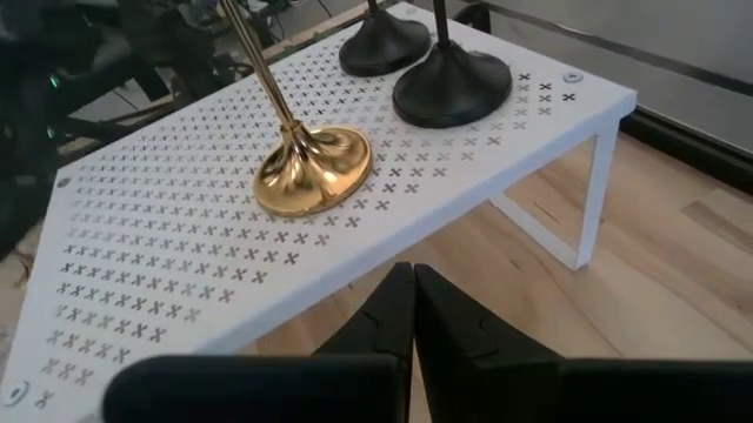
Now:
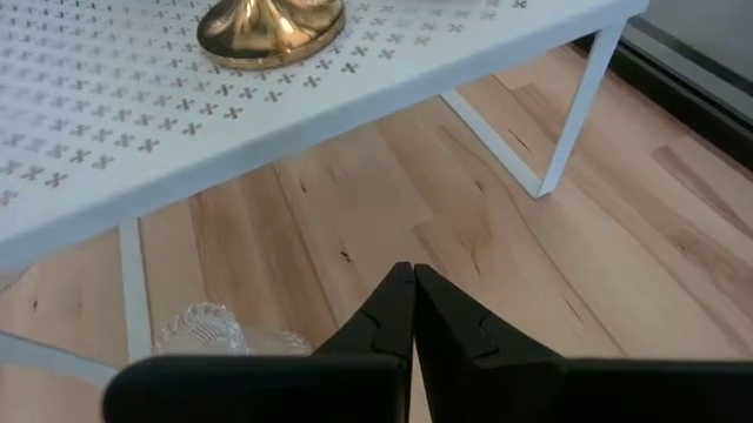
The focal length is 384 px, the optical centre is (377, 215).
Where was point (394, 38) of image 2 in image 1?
[416, 171]
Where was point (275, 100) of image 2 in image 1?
[324, 243]
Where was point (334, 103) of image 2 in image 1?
[373, 241]
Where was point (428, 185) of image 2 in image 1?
[466, 269]
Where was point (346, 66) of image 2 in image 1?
[379, 203]
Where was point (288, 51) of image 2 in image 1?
[332, 198]
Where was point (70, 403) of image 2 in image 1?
out of view
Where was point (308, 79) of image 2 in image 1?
[349, 220]
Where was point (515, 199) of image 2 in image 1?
[554, 274]
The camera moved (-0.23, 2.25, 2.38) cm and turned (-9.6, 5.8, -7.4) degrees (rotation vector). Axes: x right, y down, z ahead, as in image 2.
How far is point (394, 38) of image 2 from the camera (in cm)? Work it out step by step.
Same point in image 1: (416, 171)
Lens distortion: small
Without the rotation = (416, 171) rotated by (9.6, -5.8, 7.4) degrees = (387, 108)
Disparity in y = 108 - 38 = 70 px
Pixels from centre = 108 - 215 = -107 px
Depth = (focal length × move down - pixels from centre × move ahead) / disparity = (384 × 2.25 - (-107) × 2.38) / 70 = (864 - (-254.66)) / 70 = 1118.66 / 70 = 16.0 cm
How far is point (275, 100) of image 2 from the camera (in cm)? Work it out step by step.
Same point in image 1: (324, 243)
Lens distortion: small
Without the rotation = (324, 243) rotated by (9.6, -5.8, 7.4) degrees = (284, 169)
Disparity in y = 169 - 100 = 69 px
Pixels from centre = 169 - 215 = -46 px
Depth = (focal length × move down - pixels from centre × move ahead) / disparity = (384 × 2.25 - (-46) × 2.38) / 69 = (864 - (-109.48)) / 69 = 973.48 / 69 = 14.1 cm
